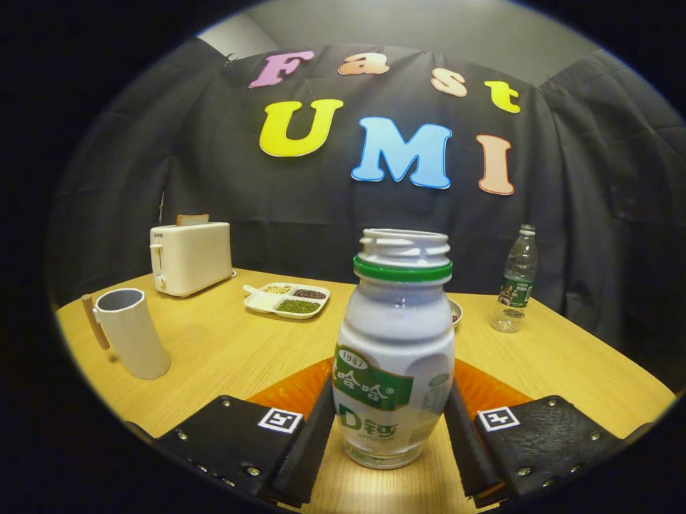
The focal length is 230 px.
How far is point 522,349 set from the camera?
25.5 centimetres

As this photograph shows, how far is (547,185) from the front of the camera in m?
0.601

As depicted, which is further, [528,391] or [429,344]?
[528,391]

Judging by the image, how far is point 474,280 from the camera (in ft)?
2.327

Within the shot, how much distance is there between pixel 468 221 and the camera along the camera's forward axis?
27.18 inches

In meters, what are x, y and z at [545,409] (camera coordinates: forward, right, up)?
(0.043, 0.072, -0.068)

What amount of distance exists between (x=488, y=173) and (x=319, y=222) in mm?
620

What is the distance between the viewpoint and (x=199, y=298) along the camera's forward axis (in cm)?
42.5

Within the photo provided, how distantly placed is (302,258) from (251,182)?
390 mm

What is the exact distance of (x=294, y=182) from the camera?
0.766 m

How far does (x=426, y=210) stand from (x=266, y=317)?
59.2 cm

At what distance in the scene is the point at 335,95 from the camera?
708 mm

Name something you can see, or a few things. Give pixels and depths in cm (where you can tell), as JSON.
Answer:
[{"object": "white juice bottle", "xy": [394, 357], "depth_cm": 7.8}, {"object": "orange coaster", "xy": [286, 389], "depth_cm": 9.7}, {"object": "cream toaster", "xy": [190, 257]}, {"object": "white cup", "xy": [132, 332]}, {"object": "wooden table", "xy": [229, 350], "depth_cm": 25.8}, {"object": "clear water bottle", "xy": [517, 281]}]

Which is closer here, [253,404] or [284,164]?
[253,404]

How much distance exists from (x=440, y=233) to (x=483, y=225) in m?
0.162

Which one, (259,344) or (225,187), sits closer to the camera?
(259,344)

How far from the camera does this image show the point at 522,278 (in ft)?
0.990

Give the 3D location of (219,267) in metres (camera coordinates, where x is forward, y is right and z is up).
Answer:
(0.524, -0.309, -0.025)
